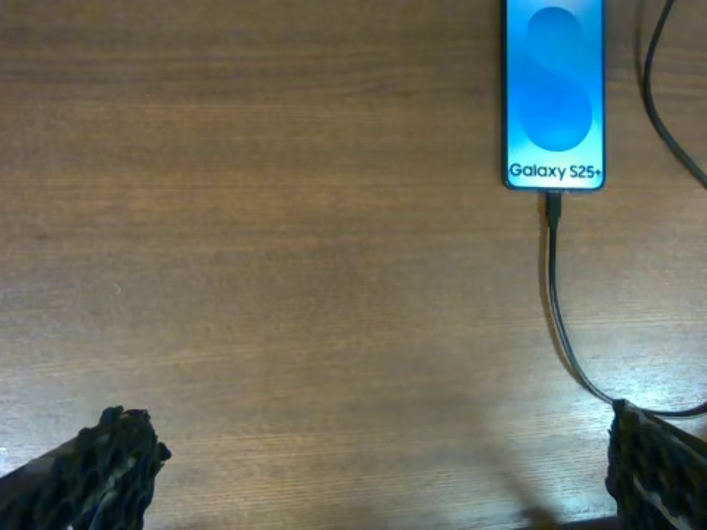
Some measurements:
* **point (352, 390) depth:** 32.0 centimeters
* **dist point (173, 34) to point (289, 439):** 27.2 centimeters
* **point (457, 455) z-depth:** 32.6 centimeters
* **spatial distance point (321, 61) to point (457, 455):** 28.4 centimeters
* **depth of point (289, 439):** 31.6 centimeters
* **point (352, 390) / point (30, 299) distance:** 20.7 centimeters
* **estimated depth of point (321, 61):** 32.1 centimeters
